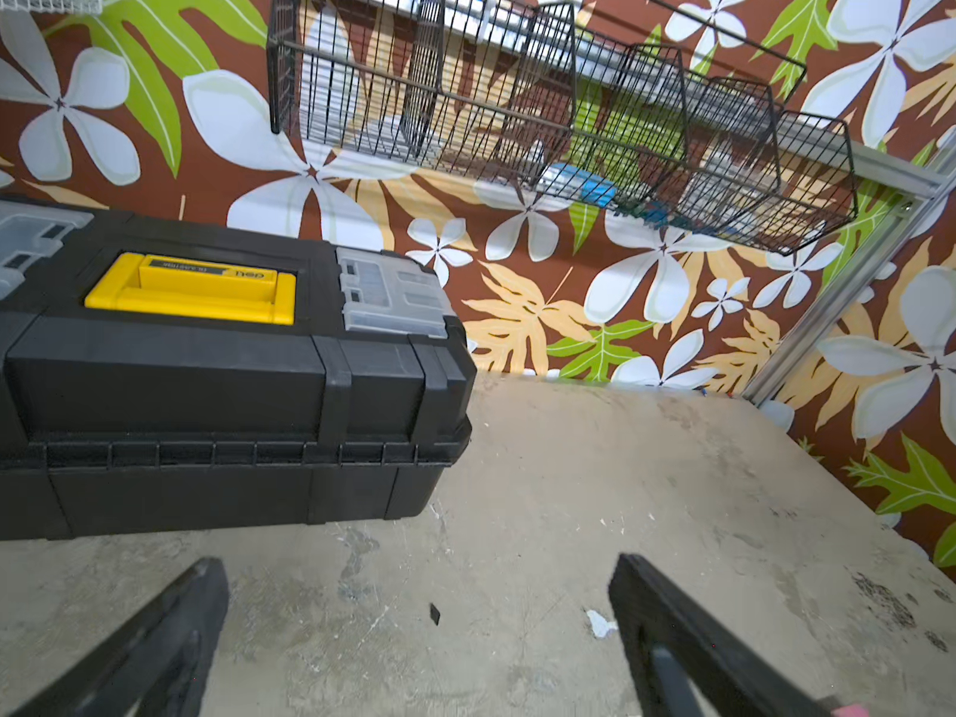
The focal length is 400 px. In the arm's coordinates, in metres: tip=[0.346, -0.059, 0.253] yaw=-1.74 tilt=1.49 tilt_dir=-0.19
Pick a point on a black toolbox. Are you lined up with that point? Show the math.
Black toolbox: at (48, 416)
Spot straight below the gripper: below the picture
Offset right in the picture ~ -0.198 m
Offset up in the picture ~ 0.125 m
Picture right, in the arm's axes = (cos(yaw), sin(yaw)) = (cos(-1.74), sin(-1.74)) = (-0.168, -0.986)
Picture up, in the arm's axes = (-sin(yaw), cos(yaw)) = (0.986, -0.168)
Move = offset right * picture right + offset up * picture up = -0.198 * (-0.168, -0.986) + 0.125 * (0.986, -0.168) = (0.157, 0.174) m
Goal = tip + move = (0.346, -0.059) + (0.157, 0.174) = (0.503, 0.115) m
Distance to move = sqrt(0.157**2 + 0.174**2) = 0.234 m
Lined up (within 0.02 m)? 0.234 >= 0.02, so no
